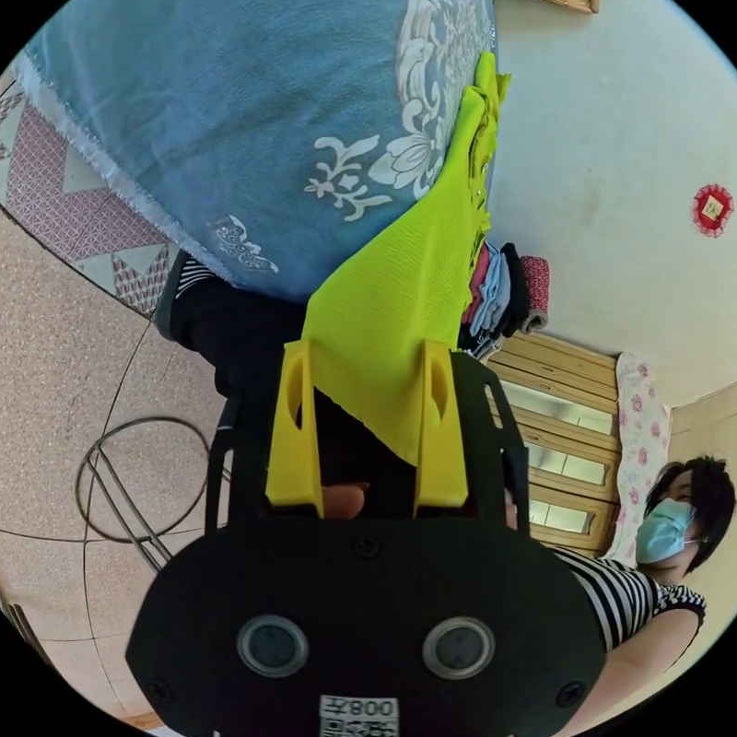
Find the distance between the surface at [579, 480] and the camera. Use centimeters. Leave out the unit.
159.1
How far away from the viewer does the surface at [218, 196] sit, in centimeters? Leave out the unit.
16.5
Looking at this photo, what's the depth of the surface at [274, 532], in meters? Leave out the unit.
0.051
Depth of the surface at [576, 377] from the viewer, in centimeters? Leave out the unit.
178.6
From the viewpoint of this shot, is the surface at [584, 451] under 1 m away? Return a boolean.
False
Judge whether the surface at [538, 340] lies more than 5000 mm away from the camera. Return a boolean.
False
